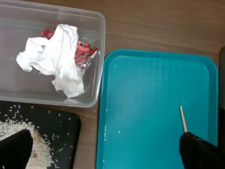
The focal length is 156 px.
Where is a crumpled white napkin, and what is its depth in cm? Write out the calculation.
Position in the image: (56, 59)
Edges: (33, 37), (84, 71)
Size in the image = √((84 − 33)² + (71 − 37)²) = 61 px
Actual size ≈ 13.6 cm
Depth = focal length × actual size ÷ size in the image = 156 × 13.6 ÷ 61 = 34.8 cm
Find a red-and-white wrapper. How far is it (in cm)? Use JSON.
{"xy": [83, 49], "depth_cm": 36.4}
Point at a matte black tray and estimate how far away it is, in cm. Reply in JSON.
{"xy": [63, 135], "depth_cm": 37.4}
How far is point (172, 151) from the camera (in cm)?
39.3
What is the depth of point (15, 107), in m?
0.372
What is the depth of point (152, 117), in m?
0.395
